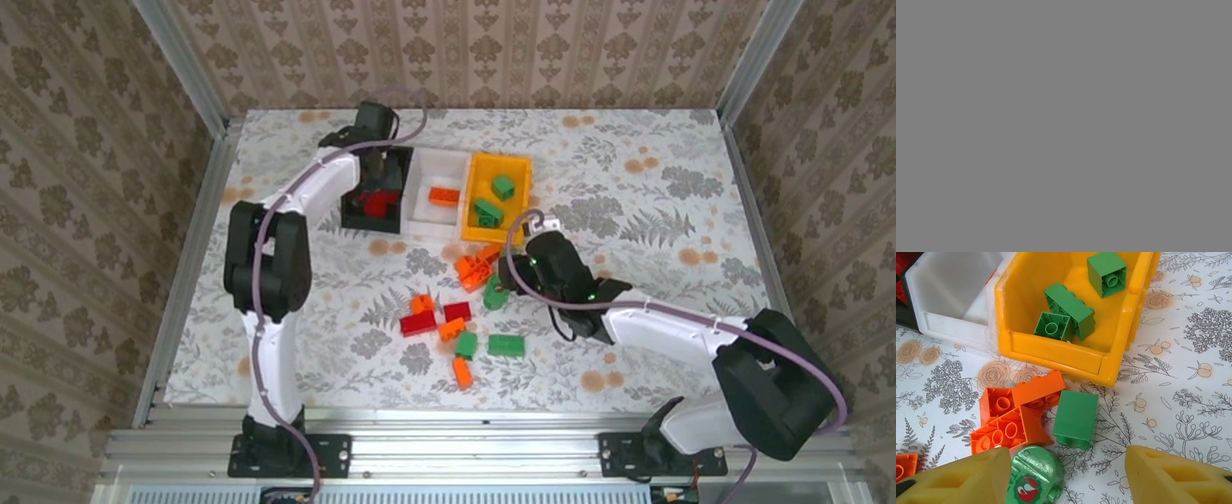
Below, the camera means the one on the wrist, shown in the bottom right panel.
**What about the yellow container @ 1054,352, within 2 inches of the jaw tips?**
No

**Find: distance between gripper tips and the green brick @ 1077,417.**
7.1 centimeters

